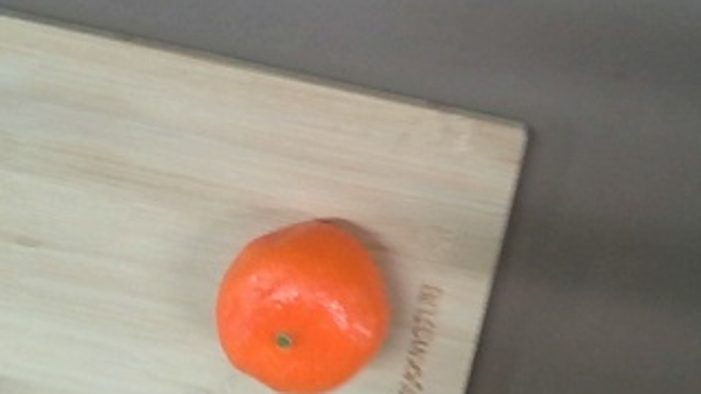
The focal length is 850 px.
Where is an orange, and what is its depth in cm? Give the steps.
Position in the image: (305, 305)
Opposite edges: (223, 350), (382, 270)
Size in pixels = sqrt((382 - 223)^2 + (350 - 270)^2) = 178 px
Physical size ≈ 7.5 cm
Distance from the camera = focal length * physical size / size in pixels = 850 * 7.5 / 178 = 35.8 cm
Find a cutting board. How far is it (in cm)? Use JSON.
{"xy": [108, 219], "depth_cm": 40.0}
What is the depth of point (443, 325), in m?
0.407
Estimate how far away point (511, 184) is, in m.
0.383
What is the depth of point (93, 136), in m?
0.388
